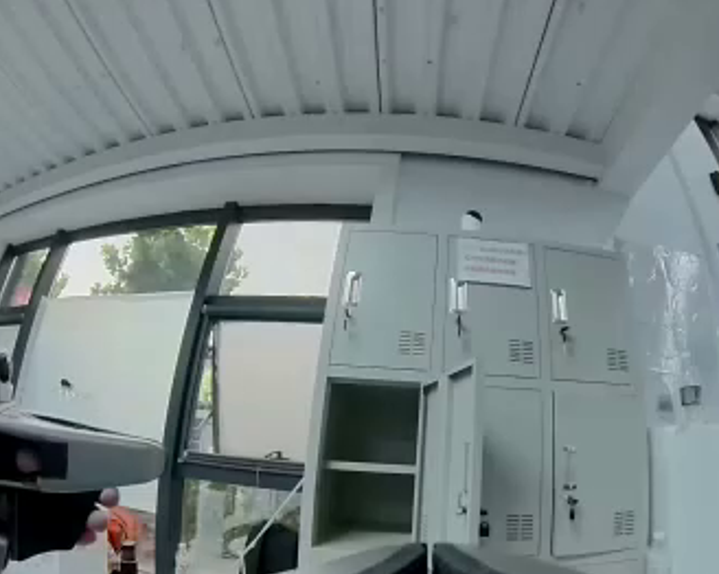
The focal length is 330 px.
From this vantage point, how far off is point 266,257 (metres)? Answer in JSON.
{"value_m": 2.04}
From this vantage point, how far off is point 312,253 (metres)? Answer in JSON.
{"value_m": 2.00}
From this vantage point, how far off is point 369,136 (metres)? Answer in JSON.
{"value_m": 1.75}
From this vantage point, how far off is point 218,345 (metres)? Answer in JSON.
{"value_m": 1.85}
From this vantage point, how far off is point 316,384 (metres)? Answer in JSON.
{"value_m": 0.81}
